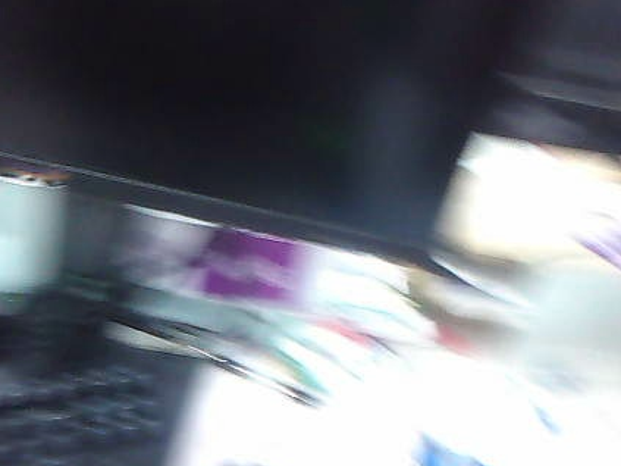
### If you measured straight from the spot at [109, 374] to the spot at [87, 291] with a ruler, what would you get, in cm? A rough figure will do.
9

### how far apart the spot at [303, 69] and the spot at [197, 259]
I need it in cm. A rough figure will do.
30

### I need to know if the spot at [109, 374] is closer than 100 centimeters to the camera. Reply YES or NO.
YES

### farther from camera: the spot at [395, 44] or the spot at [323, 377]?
spot at [323, 377]

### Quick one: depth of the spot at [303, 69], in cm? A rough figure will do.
39

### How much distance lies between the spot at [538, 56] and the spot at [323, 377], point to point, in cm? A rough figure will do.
42

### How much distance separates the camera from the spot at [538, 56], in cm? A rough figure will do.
74

